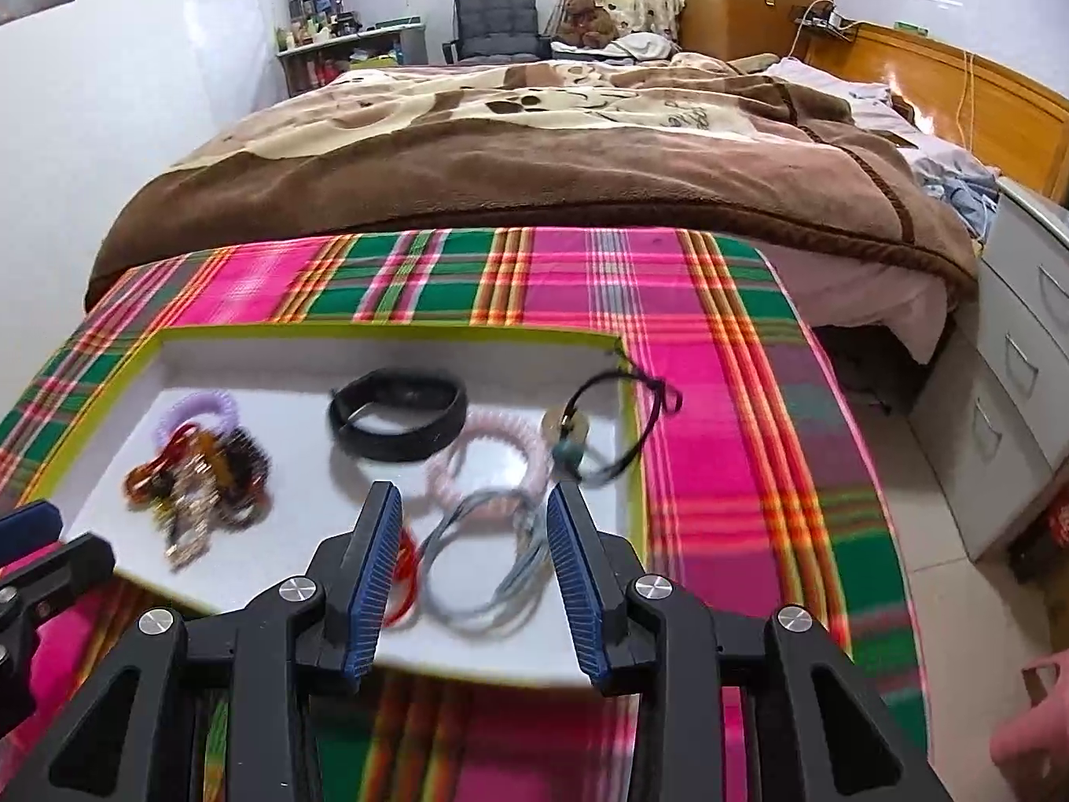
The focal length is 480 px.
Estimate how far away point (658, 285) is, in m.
0.295
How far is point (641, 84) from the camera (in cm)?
106.2
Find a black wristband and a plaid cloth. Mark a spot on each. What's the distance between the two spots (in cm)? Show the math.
Black wristband: pixel (393, 388), depth ≈ 22.8 cm
Plaid cloth: pixel (769, 513), depth ≈ 16.8 cm
Difference in the image plane ≈ 16.9 cm
Depth difference = 22.8 - 16.8 = 6.0 cm
Straight-line distance = √(difference in the image plane² + depth difference²) = √(16.9² + 6.0²) = 17.9 cm
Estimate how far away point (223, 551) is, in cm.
18.1
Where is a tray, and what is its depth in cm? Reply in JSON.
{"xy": [284, 374], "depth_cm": 26.3}
